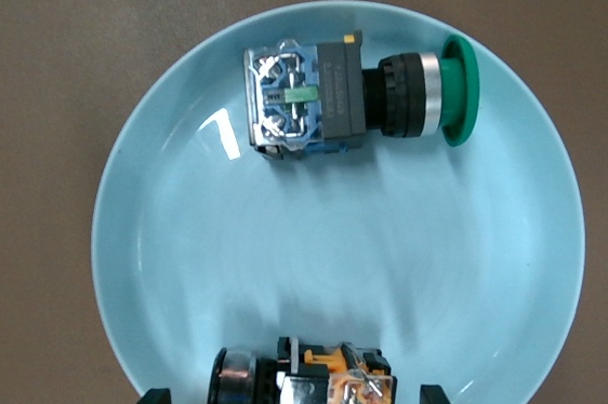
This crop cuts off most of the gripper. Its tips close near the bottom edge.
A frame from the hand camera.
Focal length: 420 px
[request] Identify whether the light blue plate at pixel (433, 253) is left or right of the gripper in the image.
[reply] right
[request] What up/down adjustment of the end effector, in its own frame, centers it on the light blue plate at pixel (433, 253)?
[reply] 55 millimeters up
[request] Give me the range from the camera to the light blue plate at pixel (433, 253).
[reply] 172 millimeters
